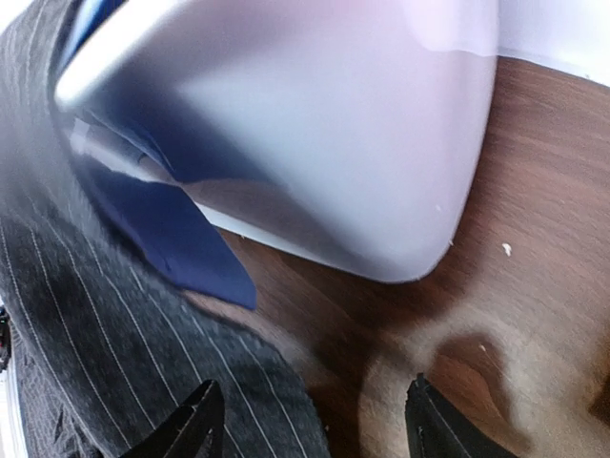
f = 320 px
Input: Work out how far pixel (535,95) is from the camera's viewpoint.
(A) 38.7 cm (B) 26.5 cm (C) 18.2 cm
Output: C
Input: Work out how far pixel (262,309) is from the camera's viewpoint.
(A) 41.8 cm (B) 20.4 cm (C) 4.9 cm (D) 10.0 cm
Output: B
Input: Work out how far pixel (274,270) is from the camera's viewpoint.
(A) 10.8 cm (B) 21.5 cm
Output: B
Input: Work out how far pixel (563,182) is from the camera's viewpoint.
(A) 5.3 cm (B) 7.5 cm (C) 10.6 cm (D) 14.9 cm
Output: D
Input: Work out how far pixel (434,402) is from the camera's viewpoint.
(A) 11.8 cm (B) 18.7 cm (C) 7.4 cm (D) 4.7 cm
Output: C
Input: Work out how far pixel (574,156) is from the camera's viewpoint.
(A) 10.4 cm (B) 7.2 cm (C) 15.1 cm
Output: C
